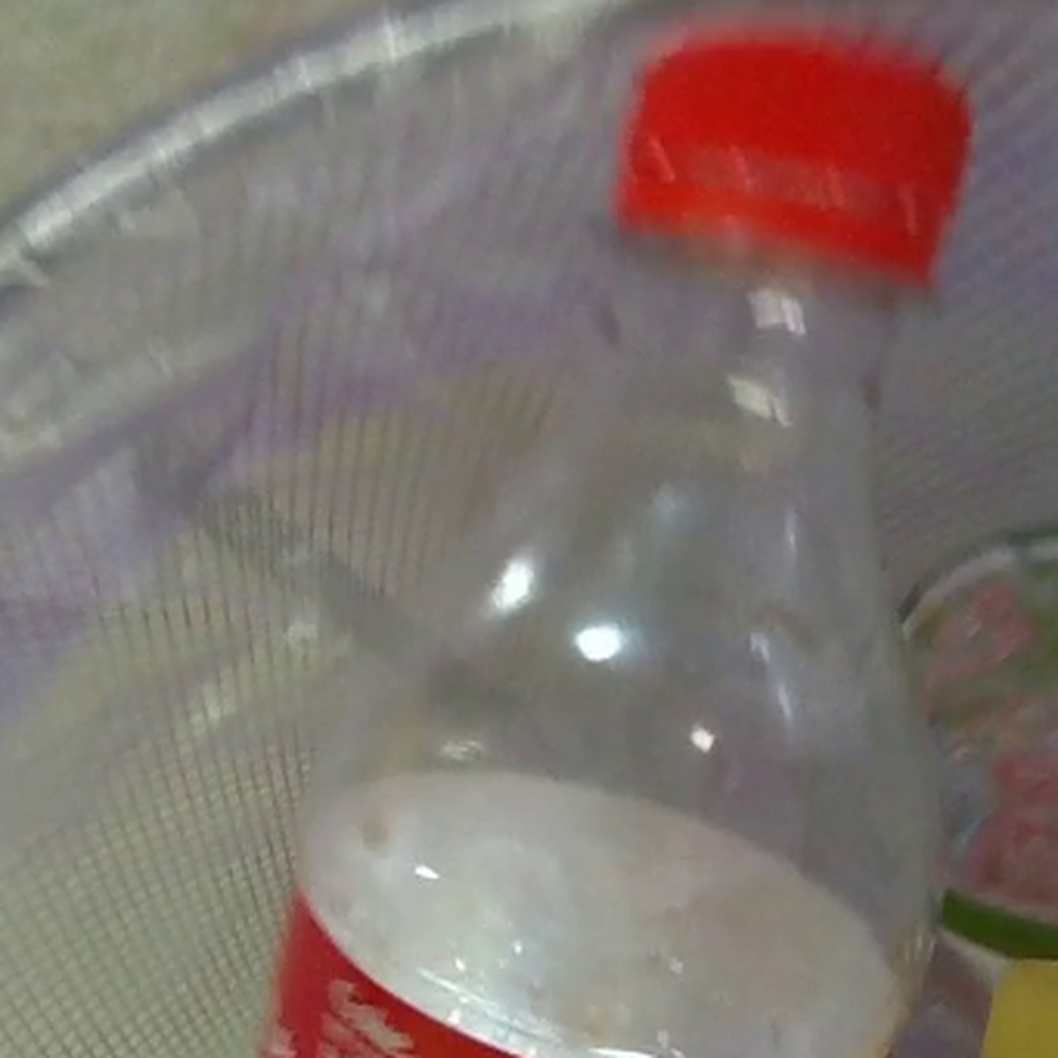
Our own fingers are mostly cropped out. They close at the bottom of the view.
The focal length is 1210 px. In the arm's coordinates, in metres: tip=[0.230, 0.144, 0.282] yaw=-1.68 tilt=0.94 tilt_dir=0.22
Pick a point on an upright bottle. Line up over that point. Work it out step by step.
Upright bottle: at (612, 839)
Spot straight below the gripper: (481, 1034)
Gap right in the image ~ 0.011 m
Gap up in the image ~ 0.015 m
Image right, in the arm's axes = (cos(yaw), sin(yaw)) = (cos(-1.68), sin(-1.68)) = (-0.109, -0.994)
Image up, in the arm's axes = (-sin(yaw), cos(yaw)) = (0.994, -0.109)
Move = gap right * image right + gap up * image up = 0.011 * (-0.109, -0.994) + 0.015 * (0.994, -0.109) = (0.014, -0.013) m
Goal = tip + move = (0.230, 0.144) + (0.014, -0.013) = (0.244, 0.131) m
Length of the move = sqrt(0.014**2 + (-0.013)**2) = 0.019 m
Lined up to begin with (within 0.02 m)? 0.019 < 0.02, so yes
